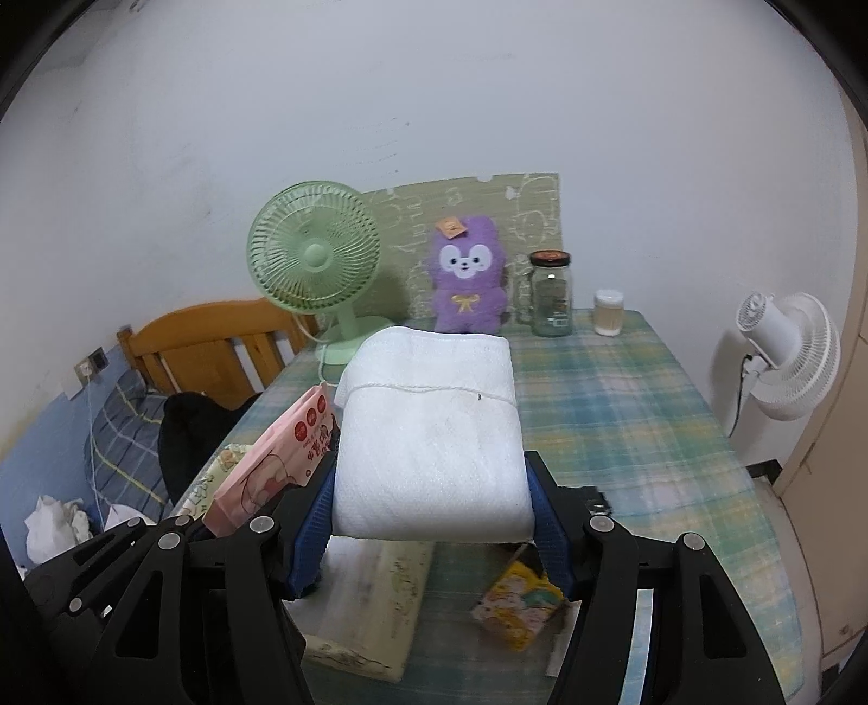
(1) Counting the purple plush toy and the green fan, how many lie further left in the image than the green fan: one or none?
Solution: none
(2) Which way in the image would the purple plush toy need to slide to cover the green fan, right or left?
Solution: left
